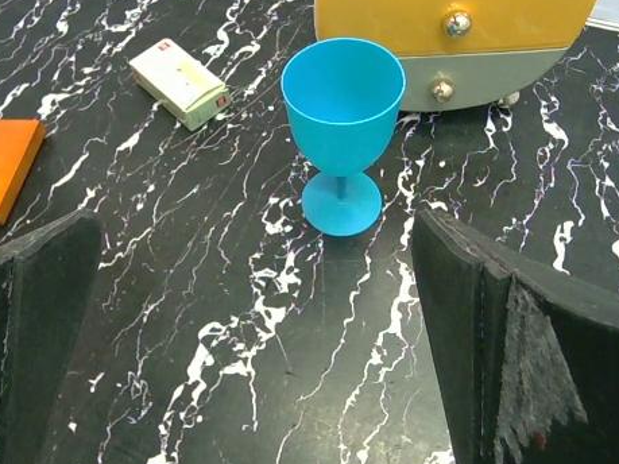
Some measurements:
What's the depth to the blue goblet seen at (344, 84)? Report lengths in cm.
about 41.1 centimeters

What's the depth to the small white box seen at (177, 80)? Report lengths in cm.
about 56.4 centimeters

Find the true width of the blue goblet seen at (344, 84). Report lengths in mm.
about 69 millimeters

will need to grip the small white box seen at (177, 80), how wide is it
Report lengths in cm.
about 6.0 centimeters

